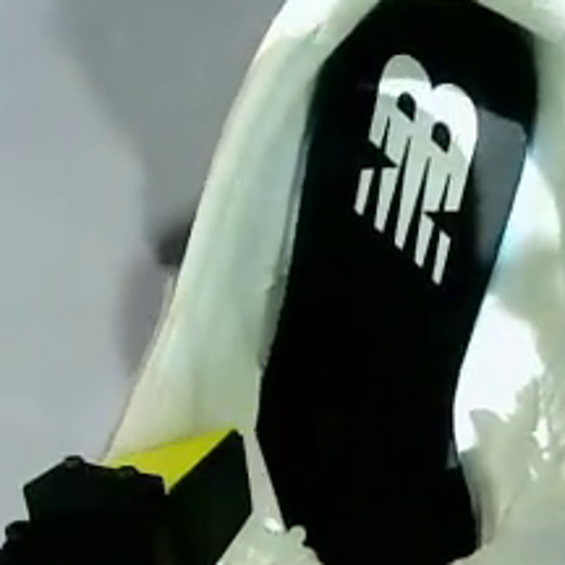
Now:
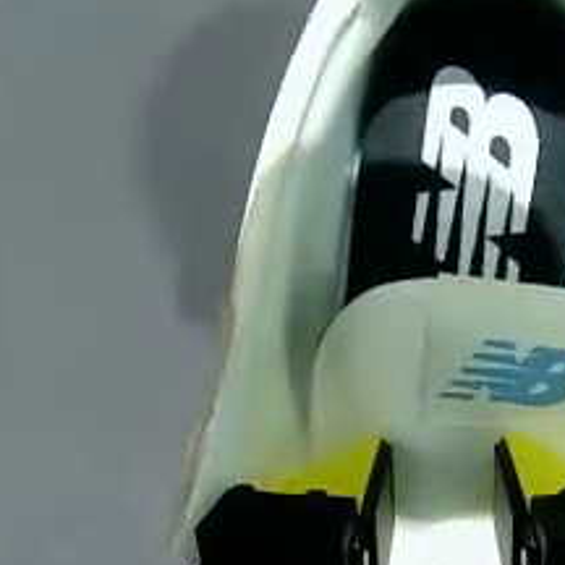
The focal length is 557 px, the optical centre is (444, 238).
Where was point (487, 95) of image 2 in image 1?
[434, 84]
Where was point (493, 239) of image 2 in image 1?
[428, 214]
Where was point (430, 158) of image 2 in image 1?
[376, 138]
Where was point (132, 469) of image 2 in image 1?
[85, 400]
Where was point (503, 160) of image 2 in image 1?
[443, 145]
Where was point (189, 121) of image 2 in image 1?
[151, 73]
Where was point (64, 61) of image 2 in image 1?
[31, 6]
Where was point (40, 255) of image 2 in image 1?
[3, 195]
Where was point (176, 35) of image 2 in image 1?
out of view
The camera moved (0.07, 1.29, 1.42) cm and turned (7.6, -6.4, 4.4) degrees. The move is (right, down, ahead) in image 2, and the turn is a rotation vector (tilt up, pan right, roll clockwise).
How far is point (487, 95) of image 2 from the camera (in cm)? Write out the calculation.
In image 1: (434, 84)
Lens distortion: small
With the camera's turn undone = (434, 84) rotated by (-7.6, 6.4, -4.4) degrees = (487, 160)
Shift in y = 160 - 95 = 65 px
Pixels from centre = 160 - 238 = -78 px
Depth = (focal length * move down - pixels from centre * move ahead) / shift = (557 * 1.29 - (-78) * 1.42) / 65 = (718.53 - (-110.76)) / 65 = 829.29 / 65 = 12.8 cm
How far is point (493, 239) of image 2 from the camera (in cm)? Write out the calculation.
In image 1: (428, 214)
Lens distortion: small
With the camera's turn undone = (428, 214) rotated by (-7.6, 6.4, -4.4) degrees = (491, 287)
Shift in y = 287 - 239 = 48 px
Pixels from centre = 287 - 238 = 49 px
Depth = (focal length * move down - pixels from centre * move ahead) / shift = (557 * 1.29 - 49 * 1.42) / 48 = (718.53 - 69.58) / 48 = 648.95 / 48 = 13.5 cm
